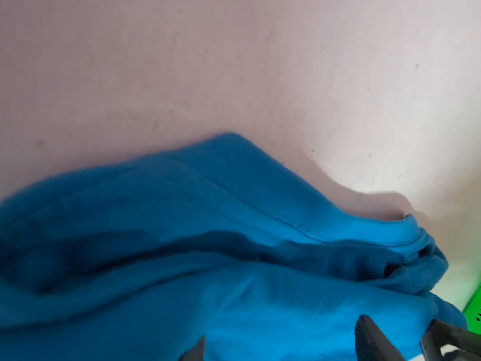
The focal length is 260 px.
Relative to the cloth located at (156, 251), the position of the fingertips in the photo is lower.
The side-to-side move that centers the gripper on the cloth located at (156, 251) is 35 millimetres left.
